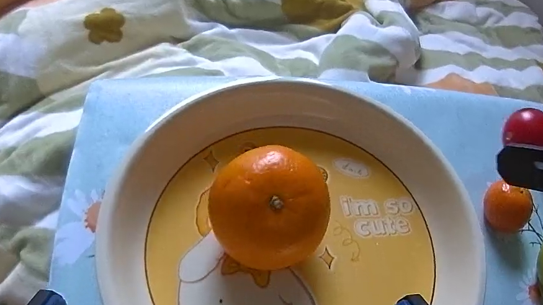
(1) How wide does the hand have to open to take the orange at (x=270, y=199)?
[A] 0.7 cm
[B] 1.4 cm
[C] 5.8 cm
[D] 2.9 cm
Solution: C
(2) The white plate at (x=197, y=123) — depth?
[A] 35.7 cm
[B] 21.9 cm
Solution: B
(3) Taking depth into account, what's the distance between the red cherry tomato at (x=529, y=126) and the white plate at (x=197, y=123)?
[A] 25.7 cm
[B] 17.6 cm
Solution: B
